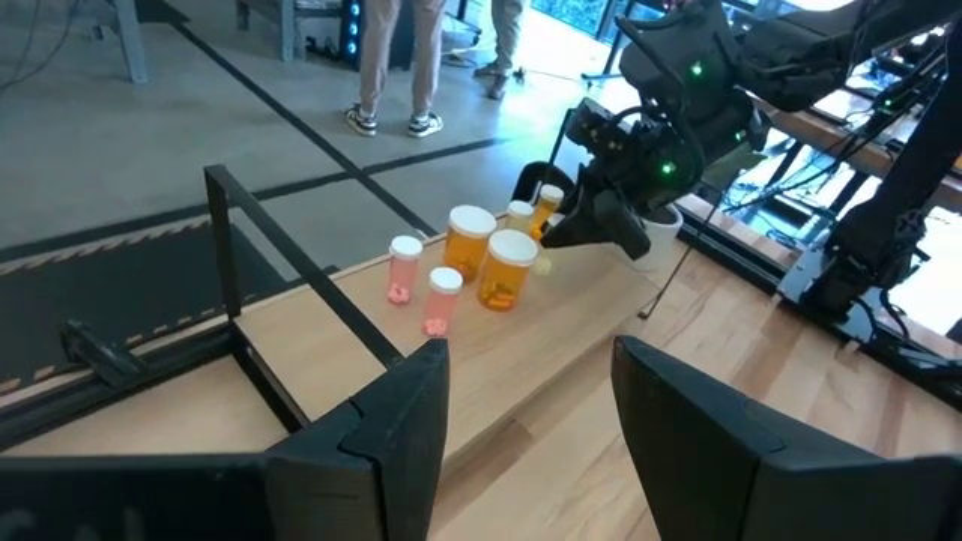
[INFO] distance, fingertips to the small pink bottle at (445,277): 28.4cm
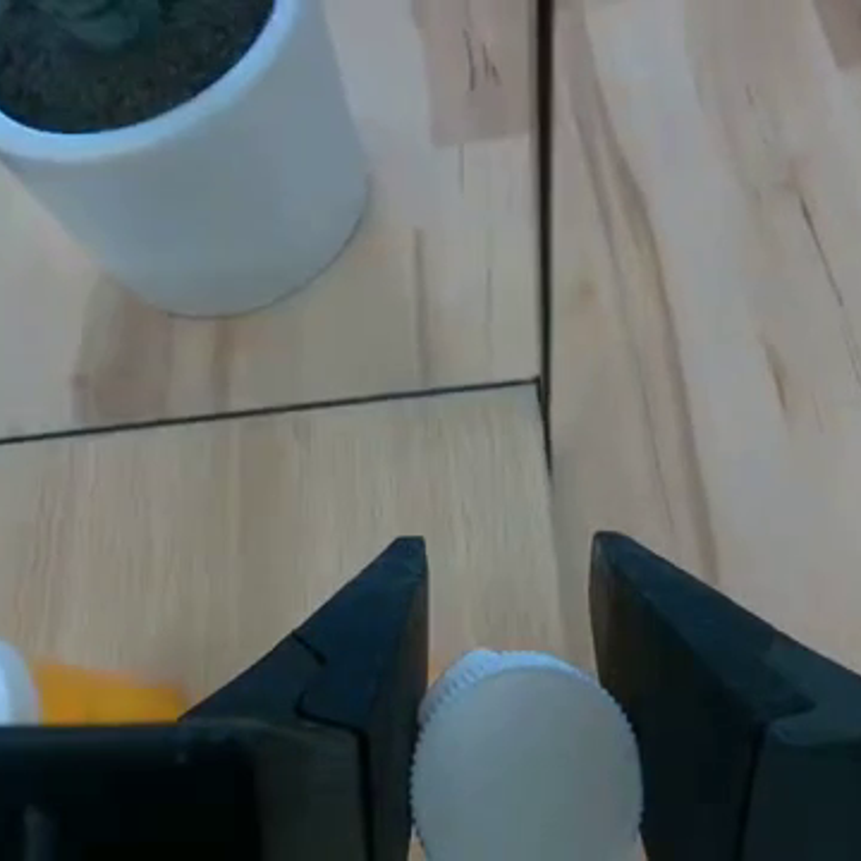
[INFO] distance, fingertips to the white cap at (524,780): 3.7cm
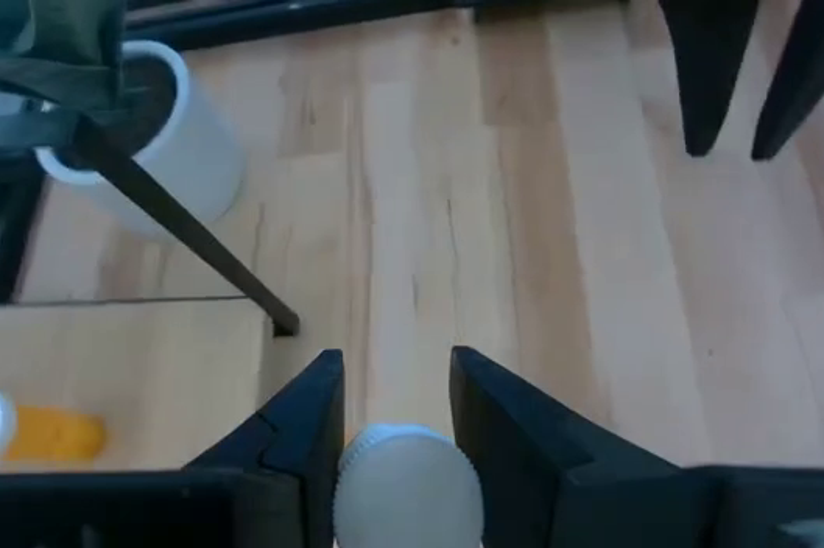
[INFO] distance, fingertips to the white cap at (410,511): 3.7cm
